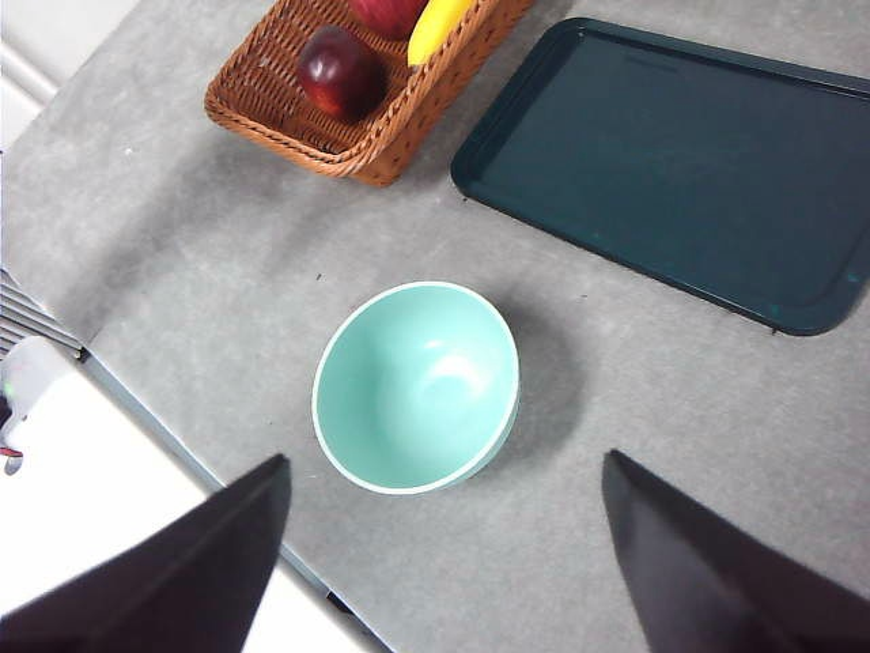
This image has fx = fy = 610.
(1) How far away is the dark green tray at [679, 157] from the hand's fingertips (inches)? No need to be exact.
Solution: 13in.
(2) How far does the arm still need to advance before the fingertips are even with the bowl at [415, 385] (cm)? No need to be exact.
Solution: 24cm.
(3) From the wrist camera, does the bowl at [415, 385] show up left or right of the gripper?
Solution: Left.
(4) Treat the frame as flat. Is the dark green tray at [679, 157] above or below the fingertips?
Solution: Above.
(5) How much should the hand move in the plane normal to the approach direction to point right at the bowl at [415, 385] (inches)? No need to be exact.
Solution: Left 1in, down 4in.
